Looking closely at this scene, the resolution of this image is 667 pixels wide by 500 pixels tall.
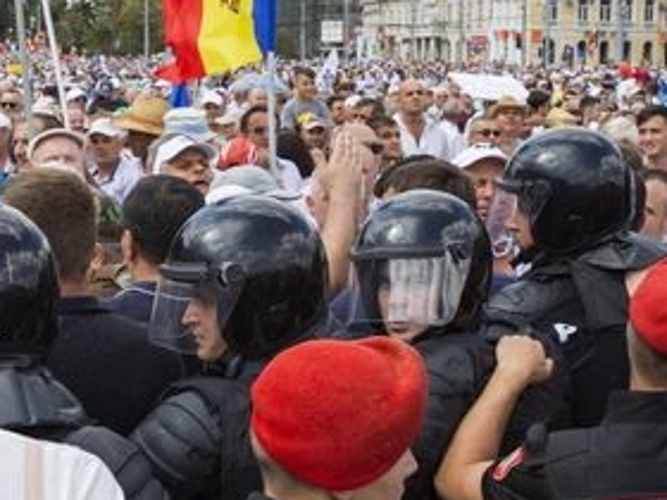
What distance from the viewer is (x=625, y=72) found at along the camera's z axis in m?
33.8

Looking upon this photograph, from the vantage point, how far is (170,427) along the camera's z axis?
11.0ft

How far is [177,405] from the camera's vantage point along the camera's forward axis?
11.2 feet

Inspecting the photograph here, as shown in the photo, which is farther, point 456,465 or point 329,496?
point 456,465

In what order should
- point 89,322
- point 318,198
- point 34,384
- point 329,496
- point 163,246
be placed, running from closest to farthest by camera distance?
point 329,496 → point 34,384 → point 89,322 → point 163,246 → point 318,198

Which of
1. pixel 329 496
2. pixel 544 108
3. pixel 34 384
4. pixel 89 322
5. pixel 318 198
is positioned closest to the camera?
pixel 329 496

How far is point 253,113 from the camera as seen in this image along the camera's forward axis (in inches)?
454

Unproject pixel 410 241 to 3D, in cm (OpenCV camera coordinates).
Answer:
(22, -2, 389)

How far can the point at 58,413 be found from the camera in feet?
10.2

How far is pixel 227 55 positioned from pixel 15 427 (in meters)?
5.57

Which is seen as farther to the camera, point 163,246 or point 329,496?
point 163,246

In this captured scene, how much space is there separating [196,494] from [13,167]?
900 centimetres

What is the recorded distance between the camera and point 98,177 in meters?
10.6

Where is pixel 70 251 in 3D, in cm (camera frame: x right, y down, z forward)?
(-83, 0, 434)

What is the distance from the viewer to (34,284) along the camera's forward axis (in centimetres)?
332

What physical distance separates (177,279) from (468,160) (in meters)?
3.87

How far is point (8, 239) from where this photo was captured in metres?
3.38

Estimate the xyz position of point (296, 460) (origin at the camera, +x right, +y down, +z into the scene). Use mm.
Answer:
(-69, 398, 2559)

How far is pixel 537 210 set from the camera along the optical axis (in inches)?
185

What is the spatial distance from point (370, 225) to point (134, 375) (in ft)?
2.74

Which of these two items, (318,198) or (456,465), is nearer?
(456,465)

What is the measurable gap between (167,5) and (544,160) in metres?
4.97

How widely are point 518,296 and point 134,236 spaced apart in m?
1.48
